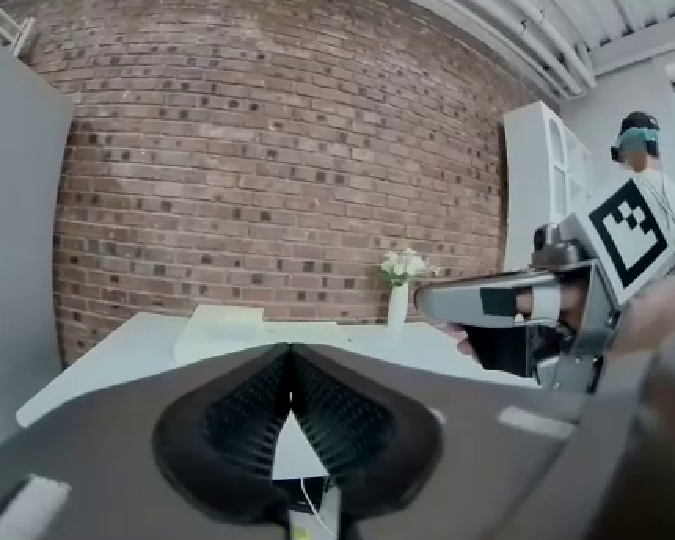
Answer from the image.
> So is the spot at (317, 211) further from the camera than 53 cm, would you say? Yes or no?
yes
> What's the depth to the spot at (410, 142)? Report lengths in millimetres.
1008 mm
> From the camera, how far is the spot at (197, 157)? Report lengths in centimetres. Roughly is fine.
69 cm
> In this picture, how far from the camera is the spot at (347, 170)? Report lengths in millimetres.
912 mm
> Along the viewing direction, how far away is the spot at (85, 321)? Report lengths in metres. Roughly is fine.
0.62 m
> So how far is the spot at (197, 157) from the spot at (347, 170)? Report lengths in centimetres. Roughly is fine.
59 cm
